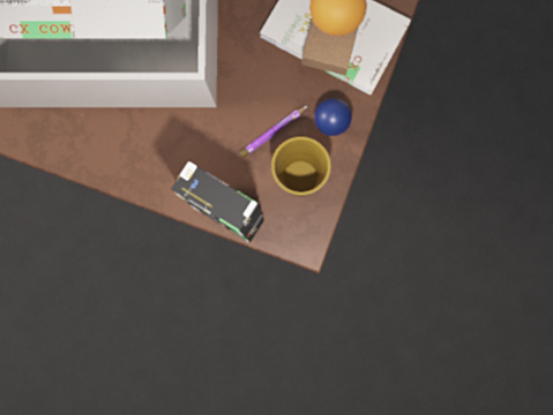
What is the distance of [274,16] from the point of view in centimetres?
90.2

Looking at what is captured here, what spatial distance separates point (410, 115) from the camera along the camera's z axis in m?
1.858

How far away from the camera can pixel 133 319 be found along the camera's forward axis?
1.807 meters

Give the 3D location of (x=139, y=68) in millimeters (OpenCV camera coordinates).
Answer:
(-192, -196, 909)

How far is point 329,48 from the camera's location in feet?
2.825

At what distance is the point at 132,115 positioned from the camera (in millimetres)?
903

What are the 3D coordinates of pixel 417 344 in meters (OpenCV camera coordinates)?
(0.392, 0.379, 1.775)

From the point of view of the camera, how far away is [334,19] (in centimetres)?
80.5

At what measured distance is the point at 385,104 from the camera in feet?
6.119

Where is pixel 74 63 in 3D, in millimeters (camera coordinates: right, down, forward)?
(-282, -202, 912)

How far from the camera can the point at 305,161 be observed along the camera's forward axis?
88.2cm

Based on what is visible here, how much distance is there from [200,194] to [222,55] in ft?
0.939

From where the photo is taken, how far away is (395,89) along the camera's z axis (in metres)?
1.870

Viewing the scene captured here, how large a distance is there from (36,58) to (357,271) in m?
1.124
